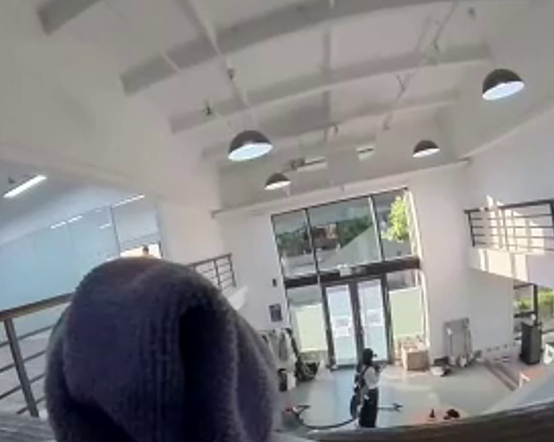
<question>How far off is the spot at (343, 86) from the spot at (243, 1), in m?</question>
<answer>2.12</answer>
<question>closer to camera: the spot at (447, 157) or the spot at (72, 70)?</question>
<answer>spot at (72, 70)</answer>
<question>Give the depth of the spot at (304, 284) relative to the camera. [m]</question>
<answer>7.31</answer>
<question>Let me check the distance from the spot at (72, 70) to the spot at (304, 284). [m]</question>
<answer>6.22</answer>
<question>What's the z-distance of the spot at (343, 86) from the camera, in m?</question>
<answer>4.72</answer>
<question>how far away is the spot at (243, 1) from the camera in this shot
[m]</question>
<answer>3.07</answer>
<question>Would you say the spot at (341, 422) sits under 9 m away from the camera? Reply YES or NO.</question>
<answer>YES</answer>
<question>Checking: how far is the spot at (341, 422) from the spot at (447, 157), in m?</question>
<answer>5.55</answer>
